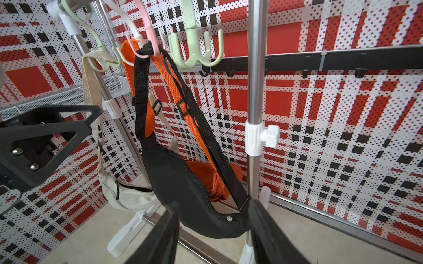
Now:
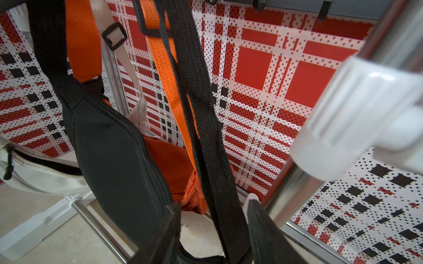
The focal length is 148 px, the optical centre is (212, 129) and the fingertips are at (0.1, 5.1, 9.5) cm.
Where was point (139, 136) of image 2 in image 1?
[182, 161]
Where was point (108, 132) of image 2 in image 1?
[166, 161]
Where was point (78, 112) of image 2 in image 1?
[151, 154]
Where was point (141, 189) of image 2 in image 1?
[189, 190]
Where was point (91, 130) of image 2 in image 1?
[159, 161]
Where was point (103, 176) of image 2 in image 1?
[166, 187]
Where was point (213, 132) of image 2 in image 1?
[217, 148]
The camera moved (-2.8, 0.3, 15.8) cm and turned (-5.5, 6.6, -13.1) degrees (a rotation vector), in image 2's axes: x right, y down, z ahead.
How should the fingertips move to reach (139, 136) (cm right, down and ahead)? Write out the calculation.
In image 1: (182, 161)
Lens distortion: small
Without the rotation = (182, 161) rotated by (5.5, -6.6, 13.1) degrees = (159, 138)
Shift in x = 159 − 139 = 20 px
Pixels from centre = 159 − 212 = -53 px
Depth = (focal length × move right − pixels from centre × move ahead) ÷ shift = (148 × (-2.8) − (-53) × 15.8) ÷ 20 = (-414.4 − (-837.4)) ÷ 20 = 423 ÷ 20 = 21.1 cm
Right of the camera = (x − centre x) × depth ÷ focal length = (139 − 212) × 21.1 ÷ 148 = -10.4 cm
Down from the camera = (y − centre y) × depth ÷ focal length = (136 − 129) × 21.1 ÷ 148 = 1.0 cm
From the fingertips = (right, down, depth) − fingertips = (-10.4, 1.0, 21.1) − (0.1, 5.1, 9.5) = (-10.5, -4.1, 11.6) cm
If I closed now, would that point be between the fingertips? no
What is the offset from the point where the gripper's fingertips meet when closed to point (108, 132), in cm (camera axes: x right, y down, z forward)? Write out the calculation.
In image 1: (166, 161)
Lens distortion: small
Without the rotation = (166, 161) rotated by (5.5, -6.6, 13.1) degrees = (143, 134)
Shift in x = 143 − 108 = 35 px
Pixels from centre = 143 − 212 = -69 px
Depth = (focal length × move right − pixels from centre × move ahead) ÷ shift = (148 × (-2.8) − (-69) × 15.8) ÷ 35 = (-414.4 − (-1090.2)) ÷ 35 = 675.8 ÷ 35 = 19.3 cm
Right of the camera = (x − centre x) × depth ÷ focal length = (108 − 212) × 19.3 ÷ 148 = -13.6 cm
Down from the camera = (y − centre y) × depth ÷ focal length = (132 − 129) × 19.3 ÷ 148 = 0.4 cm
From the fingertips = (right, down, depth) − fingertips = (-13.6, 0.4, 19.3) − (0.1, 5.1, 9.5) = (-13.7, -4.7, 9.8) cm
If I closed now, would that point be between the fingertips? no
